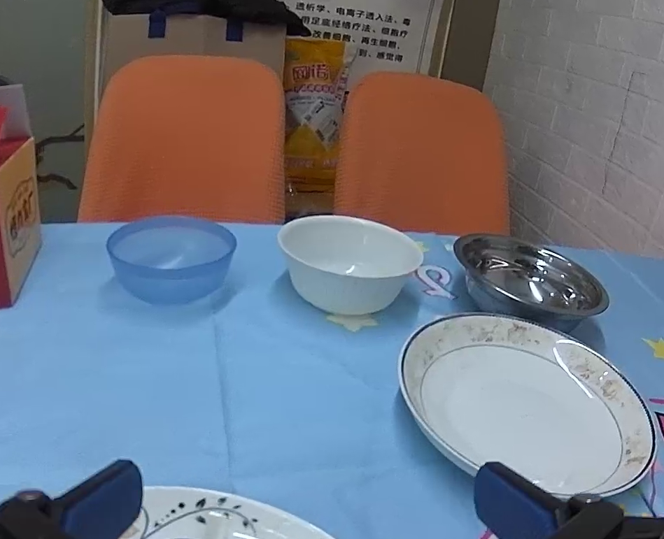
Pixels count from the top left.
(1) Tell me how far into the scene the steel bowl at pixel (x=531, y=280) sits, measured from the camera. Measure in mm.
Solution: around 465 mm
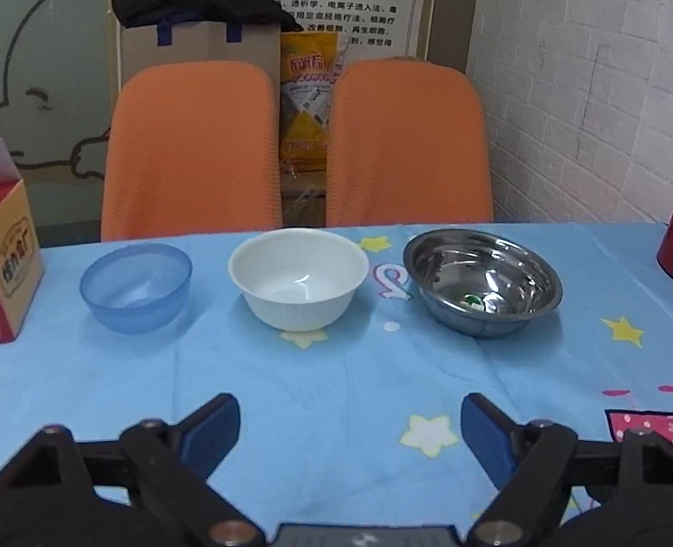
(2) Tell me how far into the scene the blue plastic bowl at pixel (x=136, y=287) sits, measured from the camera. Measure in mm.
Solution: around 410 mm
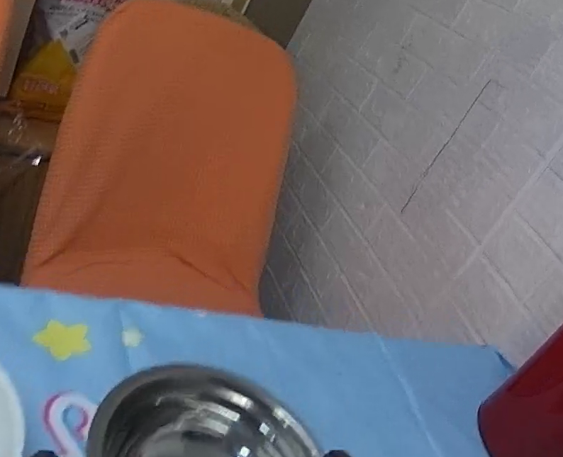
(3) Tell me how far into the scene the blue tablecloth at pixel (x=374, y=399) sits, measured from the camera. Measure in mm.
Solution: around 434 mm
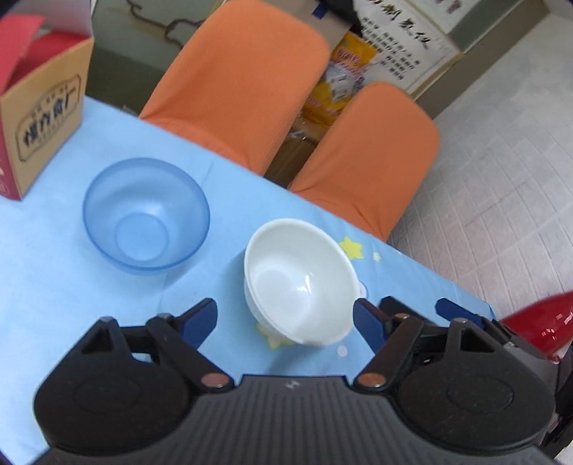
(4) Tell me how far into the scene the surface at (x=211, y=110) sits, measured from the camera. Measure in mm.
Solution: around 628 mm
